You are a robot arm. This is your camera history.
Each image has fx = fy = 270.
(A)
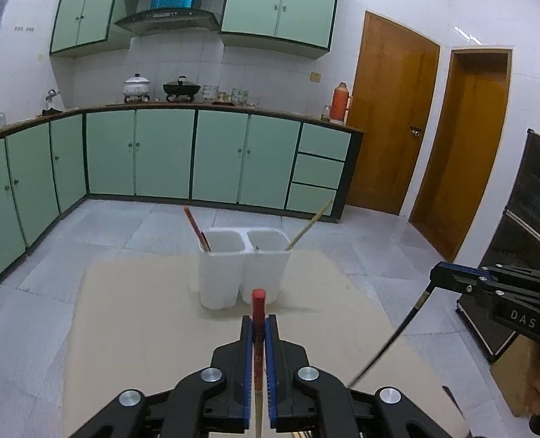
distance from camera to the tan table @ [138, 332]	0.35 metres.
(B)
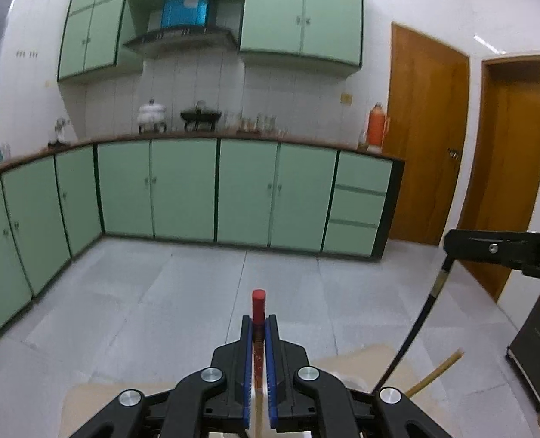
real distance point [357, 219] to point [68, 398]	1.76 metres.
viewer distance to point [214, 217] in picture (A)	1.89 metres.
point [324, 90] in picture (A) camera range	2.17 metres.
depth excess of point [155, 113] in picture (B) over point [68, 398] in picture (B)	1.48 metres.
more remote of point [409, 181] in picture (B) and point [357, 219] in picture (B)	Point [409, 181] in picture (B).
